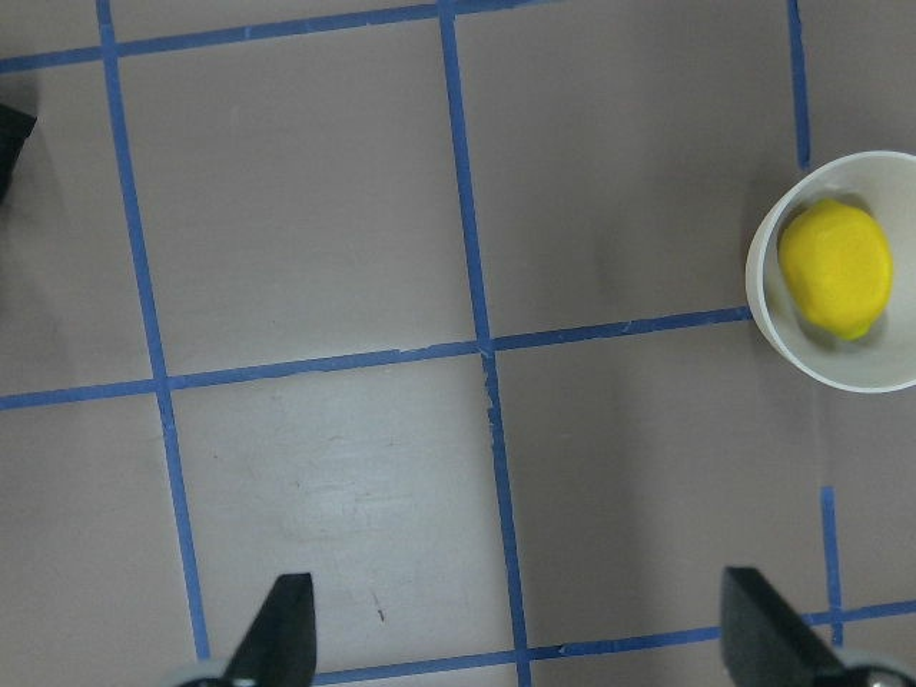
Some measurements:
On the wrist camera, does the arm need to shift up or down to be pointed dead at the lemon?

up

would 60cm of forward travel leave the gripper short of the bowl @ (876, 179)

nope

Is the lemon rightward of where the gripper currently is?

yep

How should I move, left or right, to get my gripper in line with the bowl?

right

Camera-to-lemon range? Answer in cm.

42.7cm

